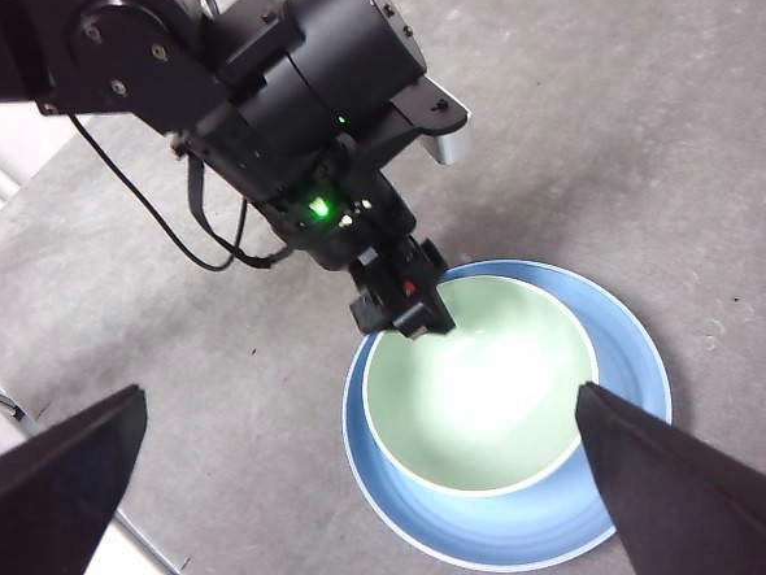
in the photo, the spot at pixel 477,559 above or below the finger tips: Below.
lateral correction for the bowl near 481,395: Right.
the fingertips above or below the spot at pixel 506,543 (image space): Above.
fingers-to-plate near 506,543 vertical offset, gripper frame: Down by 7.6 in.
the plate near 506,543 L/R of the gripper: Right.
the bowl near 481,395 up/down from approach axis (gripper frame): Down by 6.0 in.
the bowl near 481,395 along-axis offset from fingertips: 8.9 in.
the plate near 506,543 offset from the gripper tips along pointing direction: 5.7 in.
